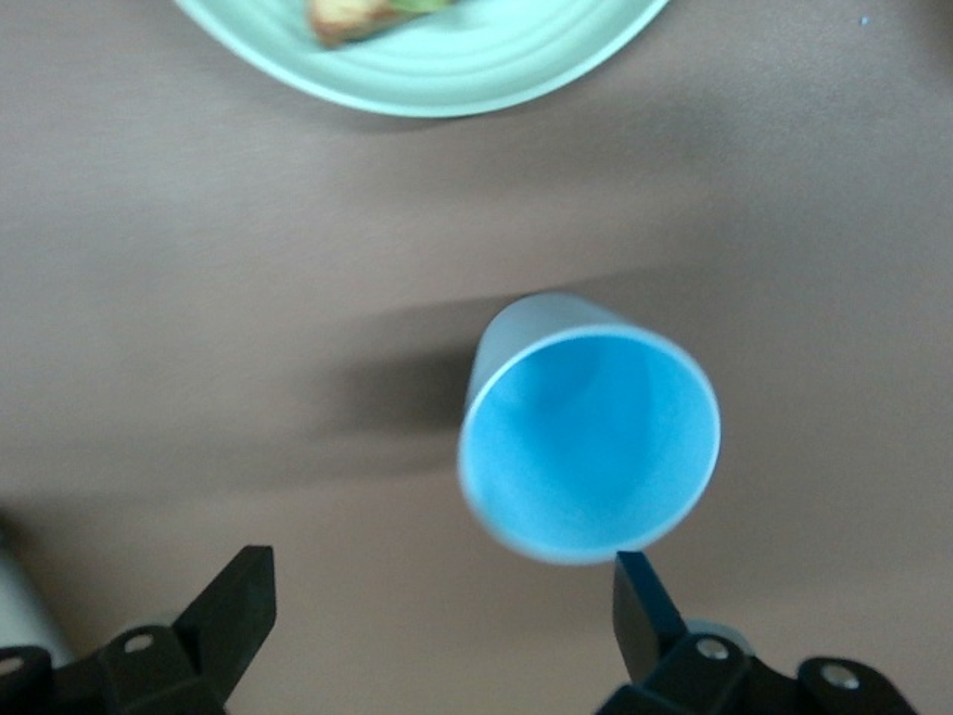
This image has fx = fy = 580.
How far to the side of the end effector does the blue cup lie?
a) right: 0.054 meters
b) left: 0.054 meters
a
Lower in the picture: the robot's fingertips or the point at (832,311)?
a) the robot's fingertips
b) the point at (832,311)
a
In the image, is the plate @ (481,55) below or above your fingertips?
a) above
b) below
a
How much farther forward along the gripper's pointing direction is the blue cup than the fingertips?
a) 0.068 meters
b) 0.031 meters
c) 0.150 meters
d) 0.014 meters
a
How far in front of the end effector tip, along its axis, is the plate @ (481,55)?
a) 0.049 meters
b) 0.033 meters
a
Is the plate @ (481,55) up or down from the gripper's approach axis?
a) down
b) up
b
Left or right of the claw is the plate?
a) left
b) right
b
